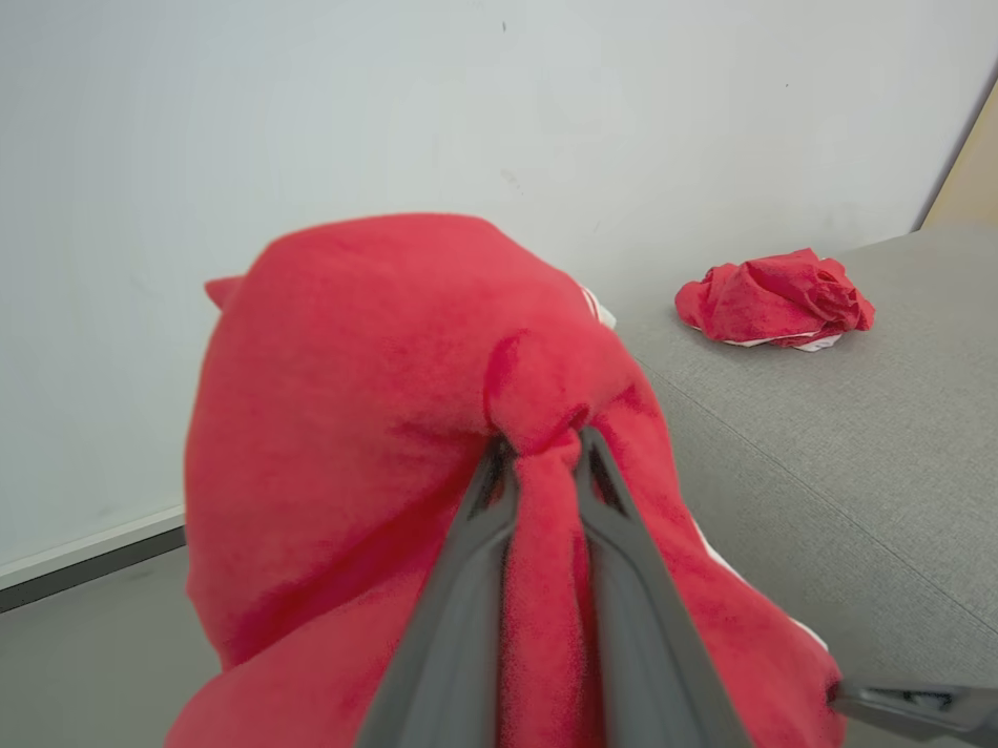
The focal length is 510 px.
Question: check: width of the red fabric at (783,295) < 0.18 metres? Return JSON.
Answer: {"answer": true}

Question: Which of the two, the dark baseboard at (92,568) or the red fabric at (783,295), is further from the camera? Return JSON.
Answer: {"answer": "dark baseboard"}

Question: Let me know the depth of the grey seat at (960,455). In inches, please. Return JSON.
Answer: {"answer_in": 17.3}

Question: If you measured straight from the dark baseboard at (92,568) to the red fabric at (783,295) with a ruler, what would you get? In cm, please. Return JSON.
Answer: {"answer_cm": 88.7}

